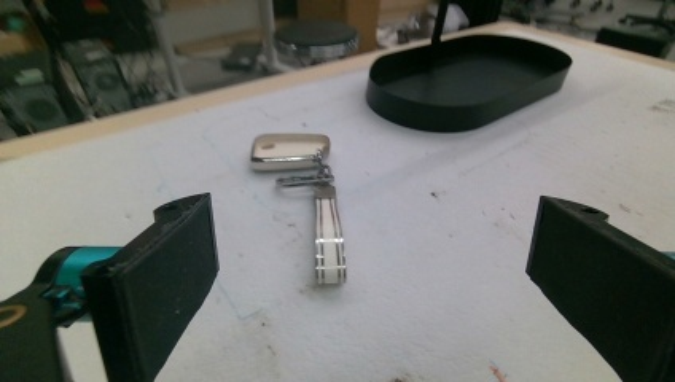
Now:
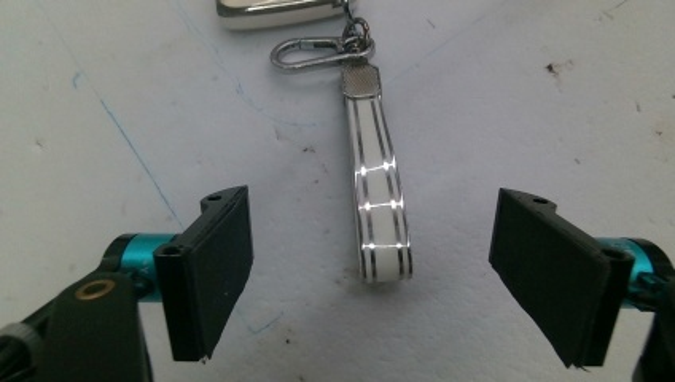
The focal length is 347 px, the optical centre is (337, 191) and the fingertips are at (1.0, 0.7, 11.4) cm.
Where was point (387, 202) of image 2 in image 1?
[333, 239]
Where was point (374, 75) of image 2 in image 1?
[332, 189]
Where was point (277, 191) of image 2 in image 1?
[269, 244]
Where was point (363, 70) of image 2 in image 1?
[326, 187]
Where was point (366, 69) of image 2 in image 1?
[328, 187]
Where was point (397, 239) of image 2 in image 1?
[337, 259]
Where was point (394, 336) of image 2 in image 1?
[335, 323]
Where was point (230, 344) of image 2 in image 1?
[223, 325]
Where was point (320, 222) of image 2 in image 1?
[294, 260]
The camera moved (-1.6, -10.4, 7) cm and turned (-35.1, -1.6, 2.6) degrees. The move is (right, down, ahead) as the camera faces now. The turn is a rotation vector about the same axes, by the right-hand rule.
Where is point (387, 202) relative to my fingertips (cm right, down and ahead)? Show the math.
In image 1: (333, 239)
Lens distortion: small
With the camera's turn undone = (333, 239) rotated by (35.1, 1.6, -2.6) degrees = (340, 12)
Parallax in y = 12 − 202 = -190 px
Pixels from centre = 12 − 191 = -179 px
Depth = (focal length × move down − pixels from centre × move ahead) / parallax = (347 × (-10.4) − (-179) × 7) / (-190) = (-3608.8 − (-1253)) / (-190) = -2355.8 / (-190) = 12.4 cm
Right of the camera = (x − centre x) × depth / focal length = (387 − 337) × 12.4 / 347 = 1.8 cm
Down from the camera = (y − centre y) × depth / focal length = (202 − 191) × 12.4 / 347 = 0.4 cm
From the fingertips = (right, down, depth) − fingertips = (1.8, 0.4, 12.4) − (1.0, 0.7, 11.4) = (0.8, -0.3, 1.0) cm
Is that point where the fingertips would close? maybe
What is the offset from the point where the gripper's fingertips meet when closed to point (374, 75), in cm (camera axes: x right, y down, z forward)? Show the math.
In image 1: (332, 189)
Lens distortion: small
With the camera's turn undone = (332, 189) rotated by (35.1, 1.6, -2.6) degrees = (336, -56)
Parallax in y = -56 − 75 = -131 px
Pixels from centre = -56 − 191 = -247 px
Depth = (focal length × move down − pixels from centre × move ahead) / parallax = (347 × (-10.4) − (-247) × 7) / (-131) = (-3608.8 − (-1729)) / (-131) = -1879.8 / (-131) = 14.3 cm
Right of the camera = (x − centre x) × depth / focal length = (374 − 337) × 14.3 / 347 = 1.5 cm
Down from the camera = (y − centre y) × depth / focal length = (75 − 191) × 14.3 / 347 = -4.8 cm
From the fingertips = (right, down, depth) − fingertips = (1.5, -4.8, 14.3) − (1.0, 0.7, 11.4) = (0.5, -5.5, 2.9) cm
Is that point where the fingertips would close? no
